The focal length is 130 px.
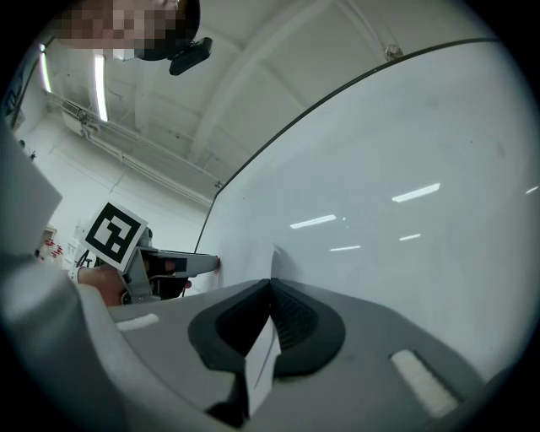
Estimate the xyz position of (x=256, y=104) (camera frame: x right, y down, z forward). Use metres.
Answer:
(-0.234, -1.856, 1.737)

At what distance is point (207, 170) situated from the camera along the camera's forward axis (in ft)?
10.42

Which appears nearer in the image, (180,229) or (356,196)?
(356,196)

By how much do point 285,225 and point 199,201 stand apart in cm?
302.1

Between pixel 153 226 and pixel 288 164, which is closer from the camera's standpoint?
pixel 288 164

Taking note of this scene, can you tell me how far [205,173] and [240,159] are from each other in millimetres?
961

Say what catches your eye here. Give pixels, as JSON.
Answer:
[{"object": "paper", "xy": [259, 363]}]

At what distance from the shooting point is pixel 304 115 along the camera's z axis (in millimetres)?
216

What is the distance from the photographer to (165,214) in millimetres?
2380

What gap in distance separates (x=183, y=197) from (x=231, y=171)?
138.1 centimetres

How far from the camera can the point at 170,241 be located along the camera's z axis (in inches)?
90.28

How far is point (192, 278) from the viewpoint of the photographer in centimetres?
32.8

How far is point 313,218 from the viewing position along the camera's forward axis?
0.11 m

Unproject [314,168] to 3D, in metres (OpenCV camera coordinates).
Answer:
(0.049, -0.052, 0.135)

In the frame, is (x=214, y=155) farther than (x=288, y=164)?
Yes

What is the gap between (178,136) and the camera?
7.541 feet

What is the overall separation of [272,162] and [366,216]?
192mm

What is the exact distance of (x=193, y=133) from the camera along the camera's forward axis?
2.27m
